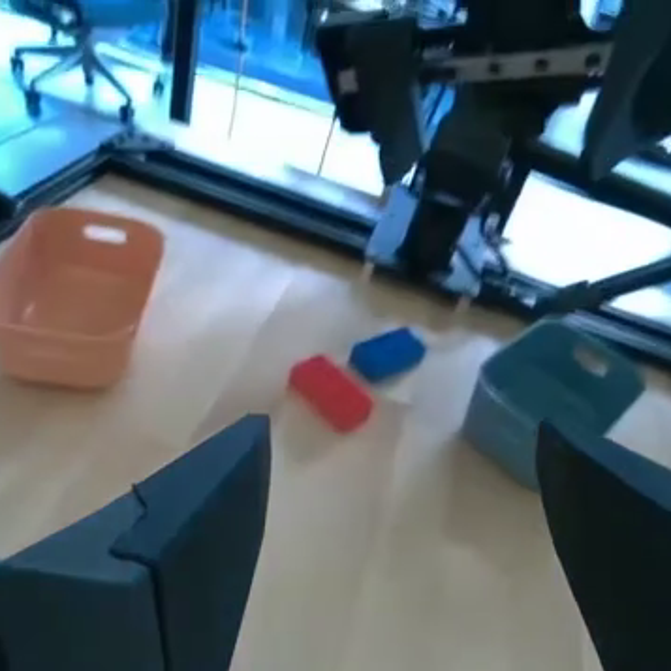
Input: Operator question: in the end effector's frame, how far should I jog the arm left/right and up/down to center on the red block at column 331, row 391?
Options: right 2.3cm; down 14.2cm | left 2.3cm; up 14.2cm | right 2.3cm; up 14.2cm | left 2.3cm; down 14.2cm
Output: left 2.3cm; down 14.2cm
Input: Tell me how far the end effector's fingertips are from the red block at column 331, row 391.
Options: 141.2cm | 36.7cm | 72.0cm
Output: 36.7cm
